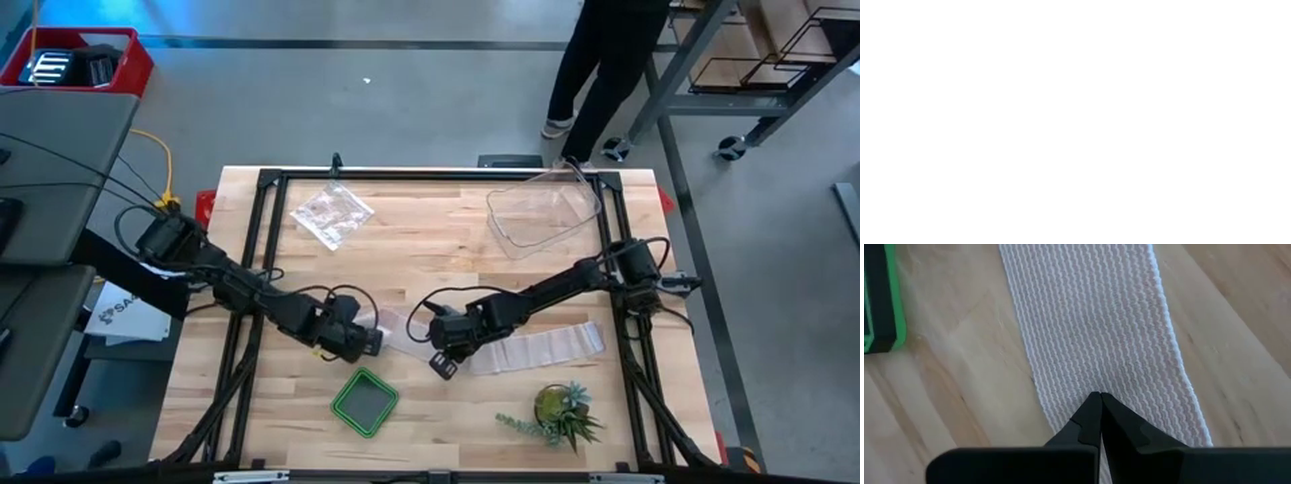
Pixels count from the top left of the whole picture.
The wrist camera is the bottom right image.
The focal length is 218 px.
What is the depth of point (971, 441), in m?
0.142
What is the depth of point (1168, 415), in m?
0.099
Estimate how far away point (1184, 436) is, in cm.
9.8
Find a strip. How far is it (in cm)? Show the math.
Location: (1091, 331)
Edges: (1031, 365), (1172, 327)
Apparent size = √((1172 − 1031)² + (365 − 327)²) = 146 px
Actual size ≈ 7.4 cm
Distance from the camera = focal length × actual size / apparent size = 218 × 7.4 / 146 = 11.0 cm
